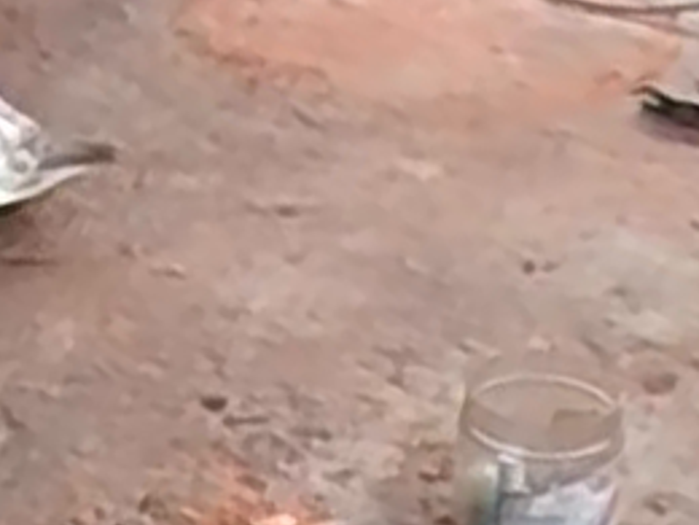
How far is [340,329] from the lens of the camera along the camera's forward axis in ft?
4.044

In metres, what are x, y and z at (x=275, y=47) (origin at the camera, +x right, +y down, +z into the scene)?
(-0.069, -0.200, 1.663)

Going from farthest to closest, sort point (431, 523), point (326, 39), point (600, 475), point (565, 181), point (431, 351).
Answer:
point (326, 39) → point (565, 181) → point (431, 351) → point (431, 523) → point (600, 475)

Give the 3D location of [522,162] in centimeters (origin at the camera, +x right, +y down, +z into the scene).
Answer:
(14.5, -8.3, 148.6)

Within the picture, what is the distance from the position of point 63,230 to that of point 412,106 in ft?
1.195

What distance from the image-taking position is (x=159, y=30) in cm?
165.1

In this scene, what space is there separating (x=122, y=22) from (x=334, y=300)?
52.1cm

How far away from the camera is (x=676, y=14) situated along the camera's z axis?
172.9 centimetres

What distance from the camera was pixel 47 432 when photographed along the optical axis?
1089 mm

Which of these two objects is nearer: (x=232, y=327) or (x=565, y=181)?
(x=232, y=327)

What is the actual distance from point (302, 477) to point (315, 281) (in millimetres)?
239

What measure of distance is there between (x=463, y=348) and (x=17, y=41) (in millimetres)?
607

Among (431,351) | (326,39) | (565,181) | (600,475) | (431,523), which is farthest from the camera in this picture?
(326,39)

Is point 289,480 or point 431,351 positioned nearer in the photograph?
point 289,480

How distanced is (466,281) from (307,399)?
0.189 meters

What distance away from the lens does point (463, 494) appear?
1052 millimetres

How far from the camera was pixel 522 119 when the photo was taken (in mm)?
1554

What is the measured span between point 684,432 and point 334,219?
34.8cm

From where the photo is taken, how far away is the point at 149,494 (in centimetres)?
104.7

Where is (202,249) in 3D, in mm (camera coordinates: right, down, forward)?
(-109, -10, 1330)

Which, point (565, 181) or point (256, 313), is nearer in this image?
point (256, 313)

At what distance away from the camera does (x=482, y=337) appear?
1.201 m

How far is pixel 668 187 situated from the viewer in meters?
1.450
